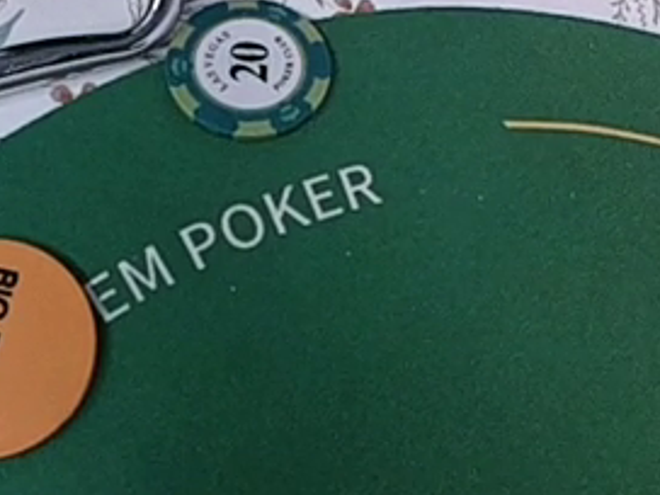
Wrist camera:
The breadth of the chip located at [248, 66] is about 1.6 in.
